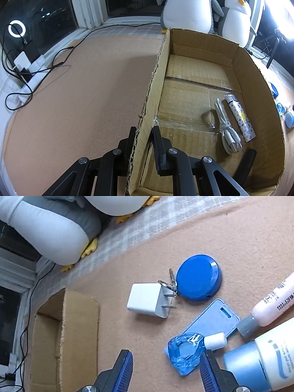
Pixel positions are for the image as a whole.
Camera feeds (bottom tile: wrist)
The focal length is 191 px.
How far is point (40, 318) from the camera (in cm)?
34.2
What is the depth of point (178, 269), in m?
0.210
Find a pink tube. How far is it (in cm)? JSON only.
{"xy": [277, 304], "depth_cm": 13.5}
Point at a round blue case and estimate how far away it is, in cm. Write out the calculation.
Pixel: (198, 278)
Endpoints: (175, 280), (222, 275)
Span in the image = √((222 - 175)² + (280 - 275)²) = 47 px
Actual span ≈ 5.0 cm
Distance from the camera = focal length · actual span / span in the image = 191 · 5.0 / 47 = 20.3 cm
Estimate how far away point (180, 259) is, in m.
0.229
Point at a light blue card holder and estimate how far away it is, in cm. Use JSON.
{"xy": [212, 321], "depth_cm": 17.9}
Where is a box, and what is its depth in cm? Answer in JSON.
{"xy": [66, 338], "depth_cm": 22.5}
